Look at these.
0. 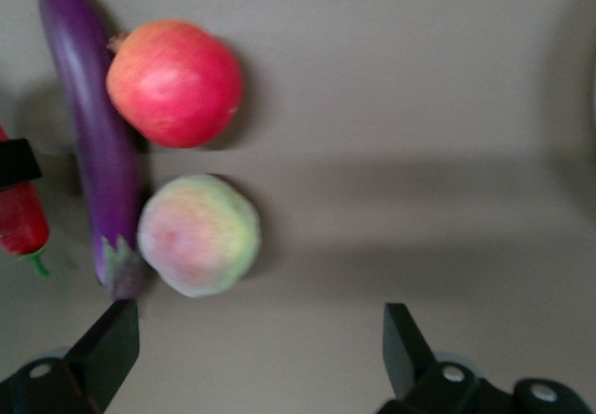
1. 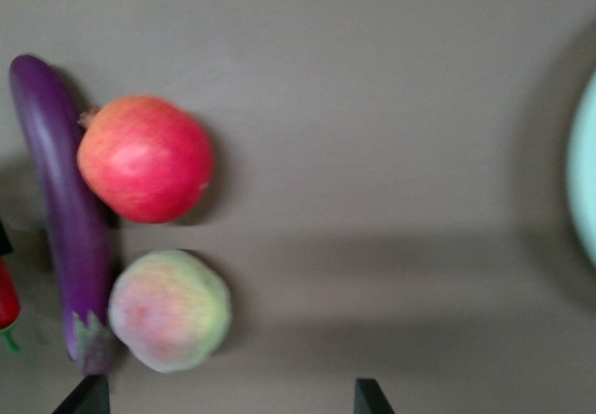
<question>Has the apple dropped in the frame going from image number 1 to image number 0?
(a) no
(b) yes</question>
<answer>a</answer>
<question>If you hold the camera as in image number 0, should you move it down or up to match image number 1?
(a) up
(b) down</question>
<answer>a</answer>
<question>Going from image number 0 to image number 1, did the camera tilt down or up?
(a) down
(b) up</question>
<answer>b</answer>
